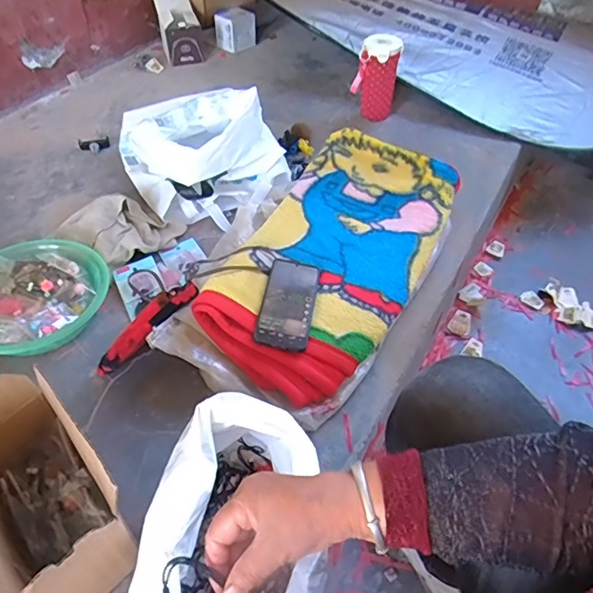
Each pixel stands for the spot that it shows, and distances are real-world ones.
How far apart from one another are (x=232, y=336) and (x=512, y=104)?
1109 millimetres

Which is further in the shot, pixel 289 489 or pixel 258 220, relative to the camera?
pixel 258 220

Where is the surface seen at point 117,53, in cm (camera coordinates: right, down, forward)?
(-56.2, -76.1, 158.4)

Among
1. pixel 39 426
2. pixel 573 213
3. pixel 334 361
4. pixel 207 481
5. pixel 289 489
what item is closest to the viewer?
pixel 289 489

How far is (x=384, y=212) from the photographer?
93.7 cm

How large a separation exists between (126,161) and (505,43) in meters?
1.237

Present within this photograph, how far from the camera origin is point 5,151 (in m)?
1.219

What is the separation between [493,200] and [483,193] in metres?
0.027

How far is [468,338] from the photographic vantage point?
42.73 inches

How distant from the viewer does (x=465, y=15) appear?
1.657m

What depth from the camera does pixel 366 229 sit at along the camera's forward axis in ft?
2.967

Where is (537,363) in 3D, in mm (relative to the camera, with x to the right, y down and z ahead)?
(505, 140, 1053)

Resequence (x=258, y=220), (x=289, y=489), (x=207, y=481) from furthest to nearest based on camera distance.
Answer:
(x=258, y=220)
(x=207, y=481)
(x=289, y=489)

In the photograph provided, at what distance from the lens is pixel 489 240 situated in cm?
131.3

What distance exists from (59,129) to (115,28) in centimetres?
46.9

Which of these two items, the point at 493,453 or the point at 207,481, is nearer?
the point at 493,453

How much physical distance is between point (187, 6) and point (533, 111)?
112.3 centimetres

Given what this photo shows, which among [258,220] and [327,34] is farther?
[327,34]

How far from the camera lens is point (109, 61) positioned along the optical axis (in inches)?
61.82

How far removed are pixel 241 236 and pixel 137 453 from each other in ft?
1.285

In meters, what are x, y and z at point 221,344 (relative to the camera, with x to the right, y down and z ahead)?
(-0.110, 0.071, 0.745)

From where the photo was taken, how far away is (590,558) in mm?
337

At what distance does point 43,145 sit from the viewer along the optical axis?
1244 mm
